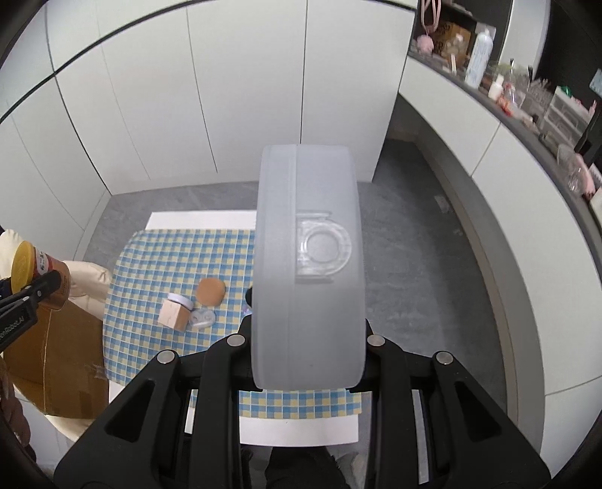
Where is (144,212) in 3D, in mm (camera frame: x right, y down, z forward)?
(-950, -152, 1162)

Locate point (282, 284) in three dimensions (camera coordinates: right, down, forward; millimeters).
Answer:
(-6, 14, 70)

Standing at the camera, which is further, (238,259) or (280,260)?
(238,259)

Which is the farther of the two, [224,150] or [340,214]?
[224,150]

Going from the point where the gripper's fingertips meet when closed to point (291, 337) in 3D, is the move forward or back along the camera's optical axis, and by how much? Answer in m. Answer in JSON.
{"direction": "back", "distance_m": 0.063}

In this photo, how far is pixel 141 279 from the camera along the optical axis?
1.531 ft

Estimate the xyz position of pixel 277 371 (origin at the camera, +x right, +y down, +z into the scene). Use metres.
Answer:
(-0.008, 0.042, 0.064)

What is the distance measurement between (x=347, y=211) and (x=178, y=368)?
8.0cm

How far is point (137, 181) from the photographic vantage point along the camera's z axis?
3.926 ft

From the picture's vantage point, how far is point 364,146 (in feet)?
3.725

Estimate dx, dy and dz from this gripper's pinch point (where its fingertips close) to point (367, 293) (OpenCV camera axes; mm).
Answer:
(282, 205, 825)

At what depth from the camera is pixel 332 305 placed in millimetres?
69

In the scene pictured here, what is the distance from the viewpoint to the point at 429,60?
613mm

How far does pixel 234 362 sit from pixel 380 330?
36.50 inches

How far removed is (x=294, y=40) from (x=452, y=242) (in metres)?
1.281

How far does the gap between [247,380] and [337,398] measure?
1.295 ft

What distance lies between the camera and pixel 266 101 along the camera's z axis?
0.902 m

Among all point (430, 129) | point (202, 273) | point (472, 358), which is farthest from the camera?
point (430, 129)

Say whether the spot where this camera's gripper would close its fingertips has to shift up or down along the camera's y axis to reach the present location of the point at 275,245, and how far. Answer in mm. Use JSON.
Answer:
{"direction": "up", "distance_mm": 34}

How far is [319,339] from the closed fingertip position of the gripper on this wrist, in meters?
0.063

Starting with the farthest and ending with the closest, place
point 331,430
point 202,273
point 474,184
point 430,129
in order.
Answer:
point 430,129 → point 474,184 → point 202,273 → point 331,430

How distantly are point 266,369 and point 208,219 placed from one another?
1.868ft

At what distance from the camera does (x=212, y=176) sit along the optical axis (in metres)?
1.248

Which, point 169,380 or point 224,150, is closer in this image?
point 169,380

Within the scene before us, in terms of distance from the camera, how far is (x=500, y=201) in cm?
40.7

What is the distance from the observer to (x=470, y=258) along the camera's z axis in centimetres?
106.6

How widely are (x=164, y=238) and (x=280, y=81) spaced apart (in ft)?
2.545
